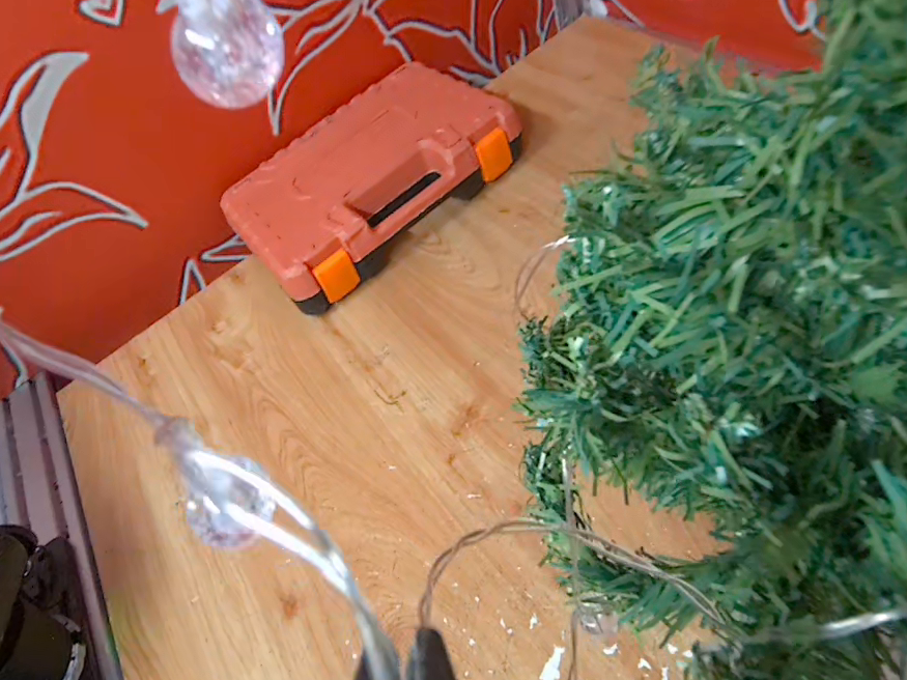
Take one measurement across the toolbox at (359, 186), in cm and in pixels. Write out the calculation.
Real size ≈ 26.6 cm
Edge pixels: (263, 261), (483, 90)
Apparent size = √((483 - 263)² + (261 - 90)²) = 279 px
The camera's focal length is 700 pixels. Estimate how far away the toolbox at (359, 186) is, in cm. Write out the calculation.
Depth = focal length × real size / apparent size = 700 × 26.6 / 279 = 66.7 cm
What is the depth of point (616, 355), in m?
0.198
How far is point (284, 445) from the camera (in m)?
0.556
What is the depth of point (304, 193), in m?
0.682
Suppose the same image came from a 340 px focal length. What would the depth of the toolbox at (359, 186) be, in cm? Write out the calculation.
Depth = focal length × real size / apparent size = 340 × 26.6 / 279 = 32.4 cm
